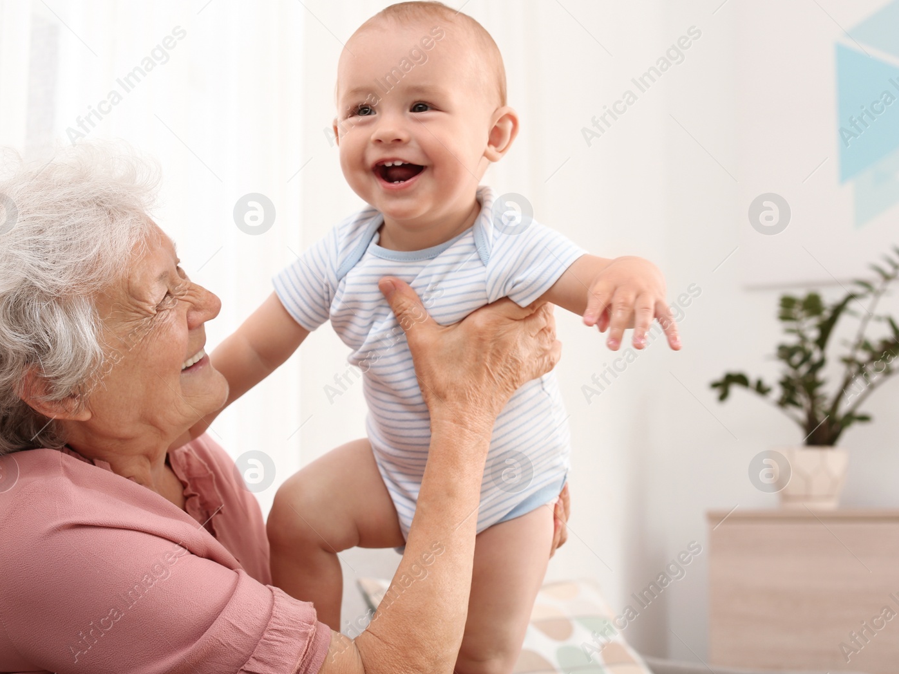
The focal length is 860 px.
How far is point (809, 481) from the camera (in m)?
3.166
